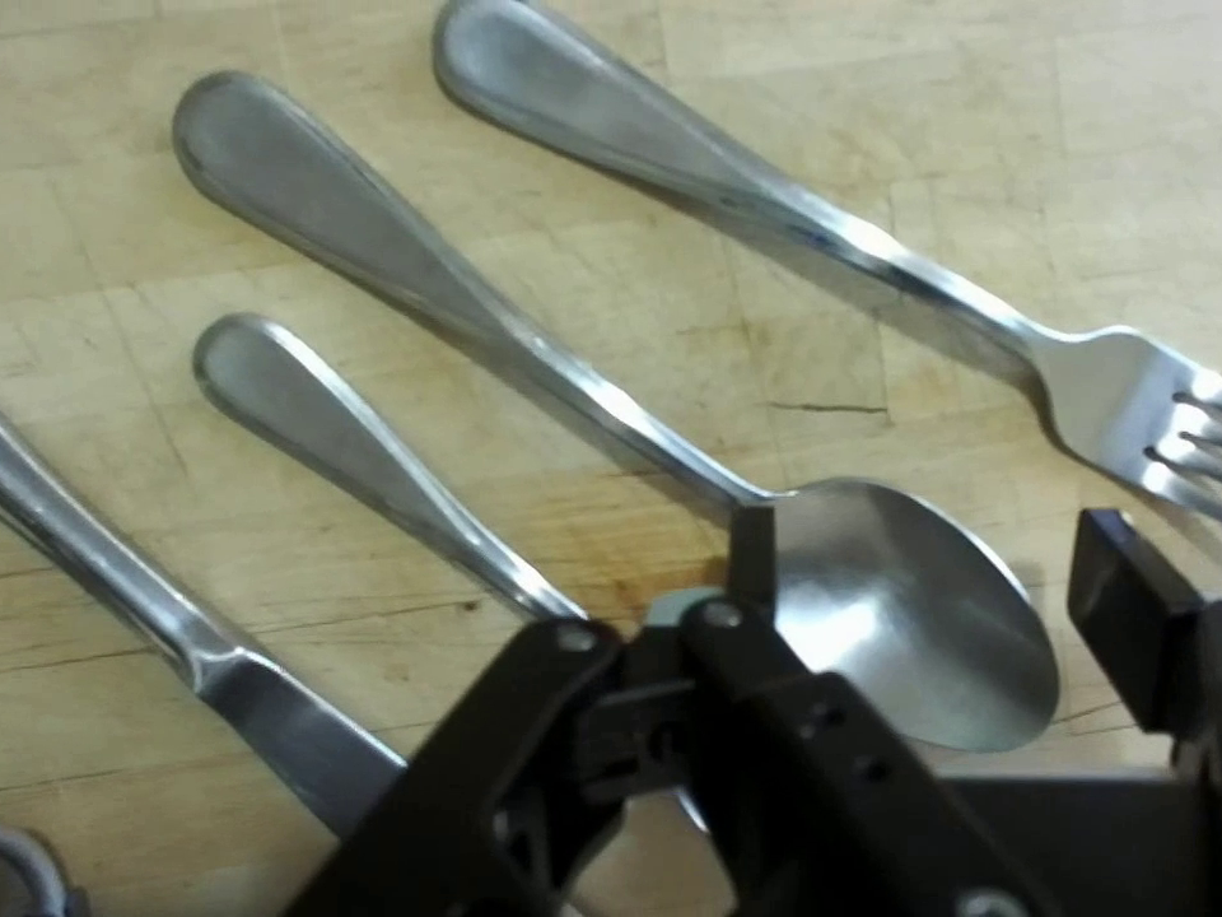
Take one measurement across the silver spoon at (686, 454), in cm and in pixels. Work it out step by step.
Actual size: about 19.8 cm
Endpoints: (186, 94), (1050, 715)
Apparent size = sqrt((1050 - 186)^2 + (715 - 94)^2) = 1064 px
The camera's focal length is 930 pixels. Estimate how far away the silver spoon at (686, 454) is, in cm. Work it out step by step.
Depth = focal length * actual size / apparent size = 930 * 19.8 / 1064 = 17.3 cm
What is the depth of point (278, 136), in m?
0.173
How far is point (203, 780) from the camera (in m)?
0.187
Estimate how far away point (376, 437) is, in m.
0.180
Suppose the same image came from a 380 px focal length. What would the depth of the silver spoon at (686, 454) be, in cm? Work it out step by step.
Depth = focal length * actual size / apparent size = 380 * 19.8 / 1064 = 7.1 cm
